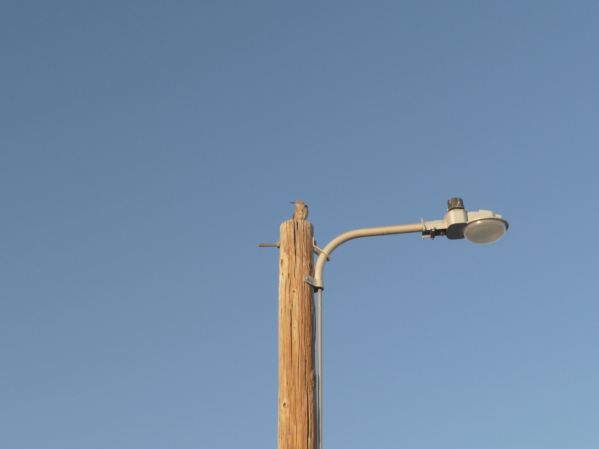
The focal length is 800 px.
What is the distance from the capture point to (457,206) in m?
6.85

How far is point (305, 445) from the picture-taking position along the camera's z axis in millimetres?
5771

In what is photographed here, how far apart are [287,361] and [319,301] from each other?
22.9 inches

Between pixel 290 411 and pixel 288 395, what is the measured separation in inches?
4.7

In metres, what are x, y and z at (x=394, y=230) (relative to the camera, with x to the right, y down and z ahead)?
(0.80, 0.05, 6.78)

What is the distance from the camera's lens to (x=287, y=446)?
579 centimetres

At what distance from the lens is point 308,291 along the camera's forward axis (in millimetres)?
6354

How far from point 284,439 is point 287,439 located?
0.10 ft

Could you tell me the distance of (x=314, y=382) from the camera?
6044 millimetres

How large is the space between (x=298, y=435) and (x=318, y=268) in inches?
54.8

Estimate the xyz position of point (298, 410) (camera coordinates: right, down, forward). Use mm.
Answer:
(-4, 1363, 5880)

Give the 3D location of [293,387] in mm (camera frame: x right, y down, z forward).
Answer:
(-43, 1218, 5965)

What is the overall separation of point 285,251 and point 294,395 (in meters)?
1.20

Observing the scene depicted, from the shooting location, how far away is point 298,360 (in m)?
6.07

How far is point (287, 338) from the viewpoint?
617cm

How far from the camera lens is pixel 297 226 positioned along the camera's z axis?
6.64 m

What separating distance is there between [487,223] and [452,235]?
12.6 inches

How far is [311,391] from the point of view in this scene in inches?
235
